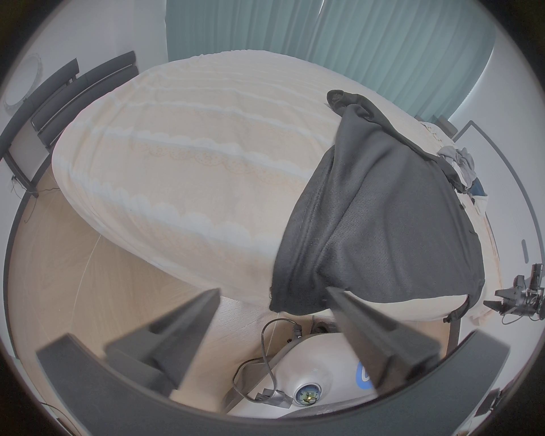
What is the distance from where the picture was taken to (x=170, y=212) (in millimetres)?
99

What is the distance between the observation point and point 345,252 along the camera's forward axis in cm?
10.3

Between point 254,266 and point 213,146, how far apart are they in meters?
0.12

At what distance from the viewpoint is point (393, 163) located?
17.8 cm

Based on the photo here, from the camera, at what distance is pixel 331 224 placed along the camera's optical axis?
10.7 centimetres

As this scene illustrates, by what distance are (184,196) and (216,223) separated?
0.04 m

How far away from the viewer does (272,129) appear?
0.525 ft

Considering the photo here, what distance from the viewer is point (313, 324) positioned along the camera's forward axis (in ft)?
1.35

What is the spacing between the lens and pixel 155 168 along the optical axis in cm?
10.7

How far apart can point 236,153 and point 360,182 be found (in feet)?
0.41

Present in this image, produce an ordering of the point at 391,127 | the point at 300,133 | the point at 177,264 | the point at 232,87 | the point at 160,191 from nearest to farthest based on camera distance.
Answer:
the point at 160,191
the point at 177,264
the point at 300,133
the point at 232,87
the point at 391,127

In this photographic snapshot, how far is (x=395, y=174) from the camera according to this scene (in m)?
0.17

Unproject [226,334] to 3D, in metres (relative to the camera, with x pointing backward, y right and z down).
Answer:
(-0.367, -0.138, 0.362)

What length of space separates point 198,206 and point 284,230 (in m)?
0.07

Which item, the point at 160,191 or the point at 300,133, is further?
the point at 300,133

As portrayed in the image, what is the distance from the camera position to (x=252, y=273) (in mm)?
110

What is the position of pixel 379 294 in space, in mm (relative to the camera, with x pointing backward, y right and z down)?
(-101, 93, 67)

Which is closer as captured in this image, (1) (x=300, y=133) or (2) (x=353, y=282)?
(2) (x=353, y=282)

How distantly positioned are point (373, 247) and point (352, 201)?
0.148 feet

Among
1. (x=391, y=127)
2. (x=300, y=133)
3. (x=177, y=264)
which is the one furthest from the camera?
(x=391, y=127)

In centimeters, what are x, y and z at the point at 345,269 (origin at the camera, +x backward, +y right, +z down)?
(-10.0, 5.6, 3.9)

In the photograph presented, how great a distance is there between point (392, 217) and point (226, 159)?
0.576 ft

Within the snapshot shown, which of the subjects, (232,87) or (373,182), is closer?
(373,182)
